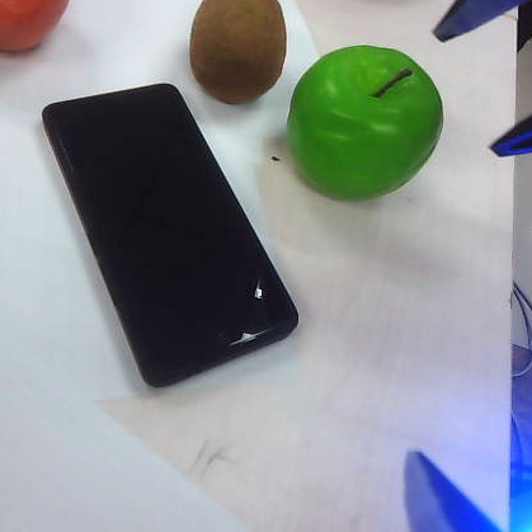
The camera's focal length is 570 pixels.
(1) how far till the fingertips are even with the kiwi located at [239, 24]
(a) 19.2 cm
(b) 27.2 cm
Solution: b
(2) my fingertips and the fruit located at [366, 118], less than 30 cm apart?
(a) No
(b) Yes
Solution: b
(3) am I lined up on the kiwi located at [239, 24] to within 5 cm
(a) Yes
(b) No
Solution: a
